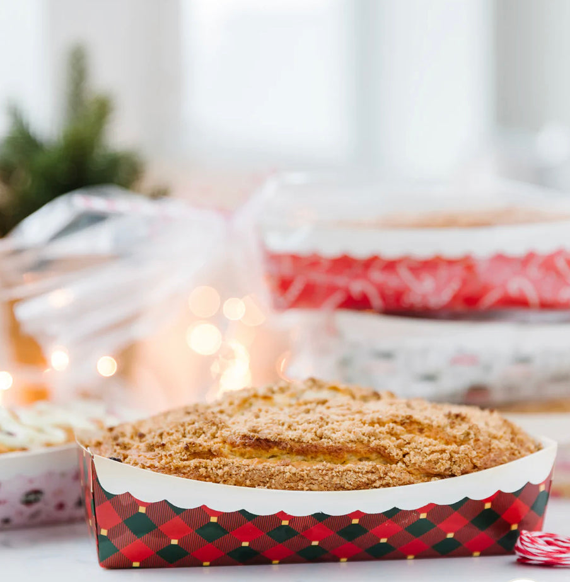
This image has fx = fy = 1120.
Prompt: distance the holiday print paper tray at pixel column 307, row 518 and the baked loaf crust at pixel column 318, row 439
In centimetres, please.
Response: 3.5

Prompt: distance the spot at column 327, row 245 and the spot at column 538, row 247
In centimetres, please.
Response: 11.9

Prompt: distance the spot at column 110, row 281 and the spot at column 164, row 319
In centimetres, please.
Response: 4.1

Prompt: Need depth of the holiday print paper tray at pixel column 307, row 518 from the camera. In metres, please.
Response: 0.481

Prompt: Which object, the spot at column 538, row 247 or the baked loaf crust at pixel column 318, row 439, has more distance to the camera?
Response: spot at column 538, row 247

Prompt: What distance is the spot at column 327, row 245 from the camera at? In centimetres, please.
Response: 64.0

